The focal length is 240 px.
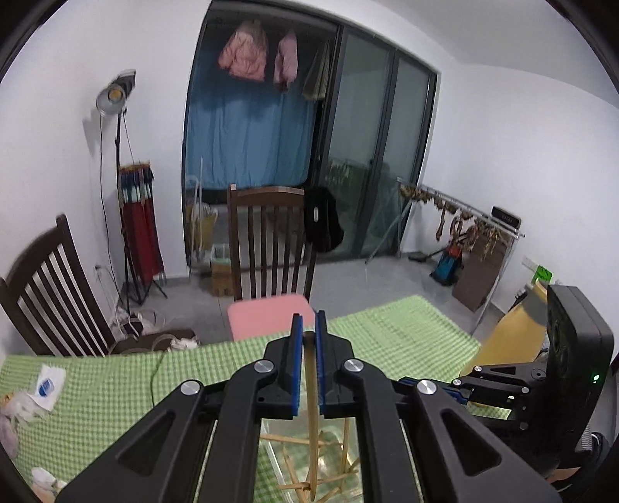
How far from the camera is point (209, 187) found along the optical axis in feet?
8.61

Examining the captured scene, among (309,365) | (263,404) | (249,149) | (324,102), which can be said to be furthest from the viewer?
(249,149)

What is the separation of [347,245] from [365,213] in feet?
1.33

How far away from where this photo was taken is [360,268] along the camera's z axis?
8.303ft

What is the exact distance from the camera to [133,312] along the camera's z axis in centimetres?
137.5

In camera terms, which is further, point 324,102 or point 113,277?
point 324,102

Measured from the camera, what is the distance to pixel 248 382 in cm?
7.0

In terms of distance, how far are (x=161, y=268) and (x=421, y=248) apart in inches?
114.08

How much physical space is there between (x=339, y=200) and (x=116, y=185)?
189.4 centimetres

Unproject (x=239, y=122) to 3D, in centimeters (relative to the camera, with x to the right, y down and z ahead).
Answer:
(-79.1, -161.9, 236.6)

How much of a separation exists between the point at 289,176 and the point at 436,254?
2140mm

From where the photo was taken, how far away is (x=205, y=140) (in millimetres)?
2322

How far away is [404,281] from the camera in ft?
7.93

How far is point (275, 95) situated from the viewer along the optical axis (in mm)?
2298

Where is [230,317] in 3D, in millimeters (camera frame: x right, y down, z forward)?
(-331, 247, 978)

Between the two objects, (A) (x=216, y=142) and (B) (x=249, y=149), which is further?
(B) (x=249, y=149)

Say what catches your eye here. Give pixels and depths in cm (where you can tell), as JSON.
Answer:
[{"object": "pink cushion", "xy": [267, 315], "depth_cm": 102.6}, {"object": "container", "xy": [271, 449]}]

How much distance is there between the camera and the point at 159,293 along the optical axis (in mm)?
1619
